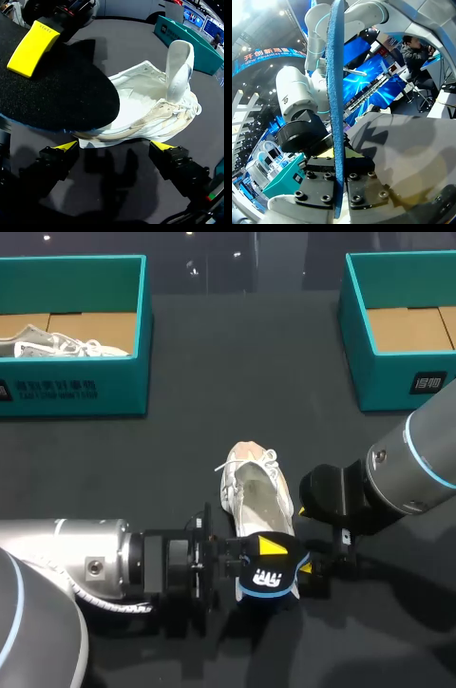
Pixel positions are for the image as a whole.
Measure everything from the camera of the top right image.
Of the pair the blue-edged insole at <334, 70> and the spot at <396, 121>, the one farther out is the spot at <396, 121>.
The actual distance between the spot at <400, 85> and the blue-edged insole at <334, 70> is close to 266.6 centimetres.
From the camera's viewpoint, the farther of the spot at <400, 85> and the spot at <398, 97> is the spot at <398, 97>.
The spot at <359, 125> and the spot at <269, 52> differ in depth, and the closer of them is the spot at <359, 125>.
